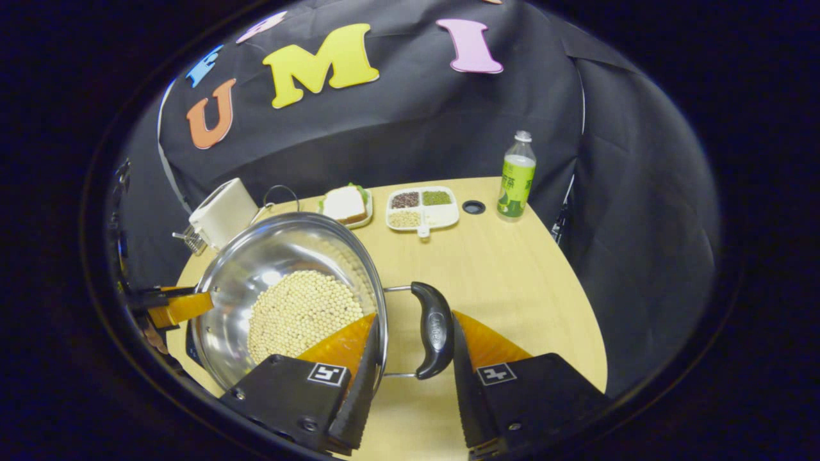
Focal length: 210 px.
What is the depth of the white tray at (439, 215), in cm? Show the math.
Actual size ≈ 16.3 cm
Edge pixels: (385, 212), (459, 212)
Apparent size = 459 - 385 = 74 px
Depth = focal length · actual size / apparent size = 210 · 16.3 / 74 = 46.3 cm
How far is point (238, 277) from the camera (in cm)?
20.6
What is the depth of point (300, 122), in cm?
49.3
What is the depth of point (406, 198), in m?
0.502
